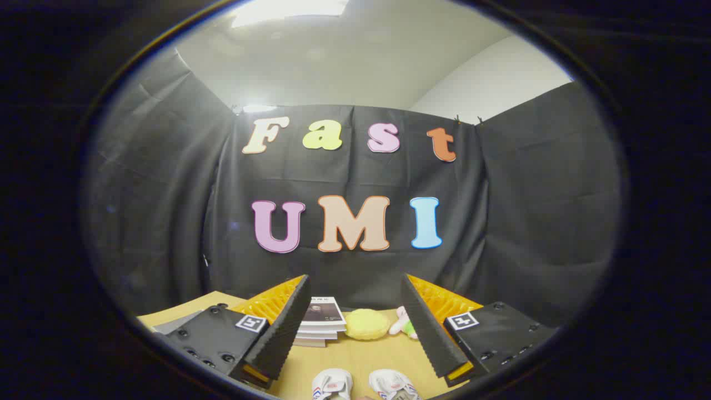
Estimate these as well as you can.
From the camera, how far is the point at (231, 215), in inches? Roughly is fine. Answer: 34
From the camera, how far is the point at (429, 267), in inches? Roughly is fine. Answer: 34
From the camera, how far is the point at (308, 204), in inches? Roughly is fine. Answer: 37
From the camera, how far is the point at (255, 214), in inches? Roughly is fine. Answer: 35
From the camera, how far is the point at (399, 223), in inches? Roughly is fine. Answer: 37
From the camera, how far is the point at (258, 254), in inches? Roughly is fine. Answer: 33
